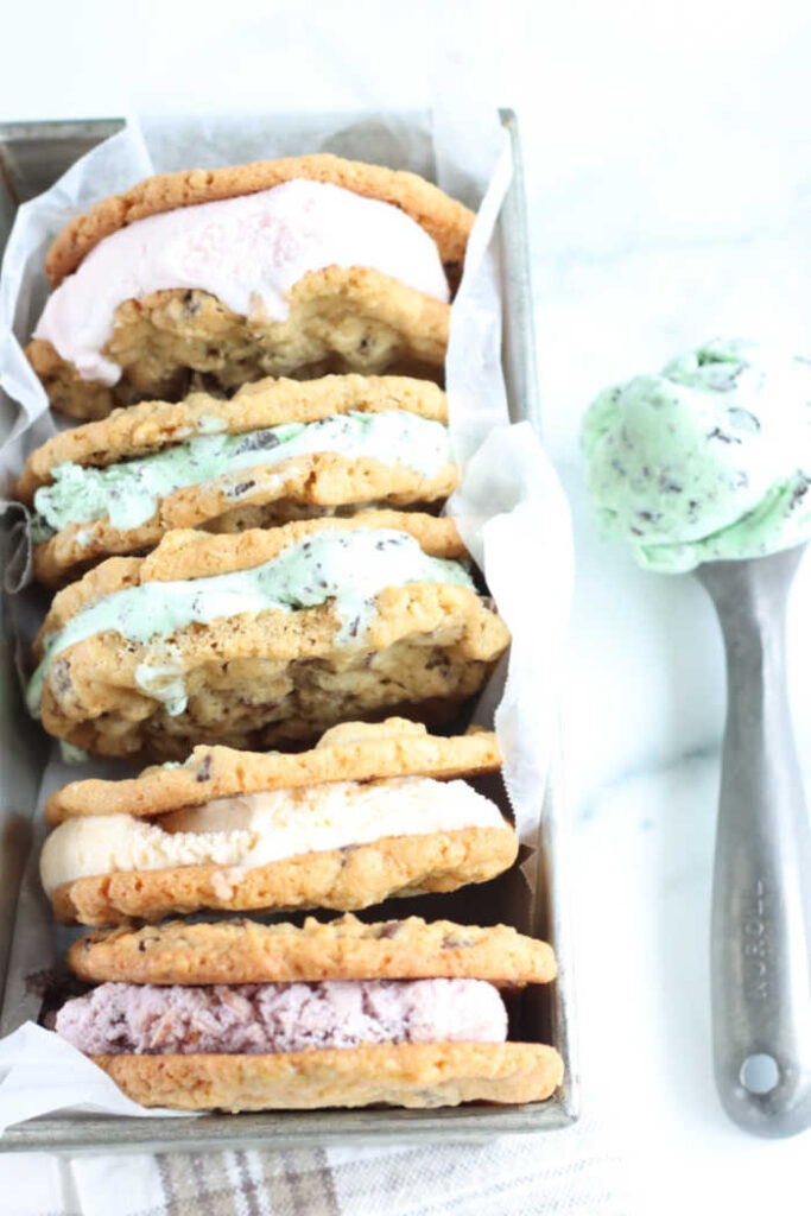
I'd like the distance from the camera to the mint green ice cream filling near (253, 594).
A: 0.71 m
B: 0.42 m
B

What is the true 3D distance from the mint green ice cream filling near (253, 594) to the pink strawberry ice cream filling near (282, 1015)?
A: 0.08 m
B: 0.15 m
A

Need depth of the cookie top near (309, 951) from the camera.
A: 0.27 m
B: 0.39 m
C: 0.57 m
B

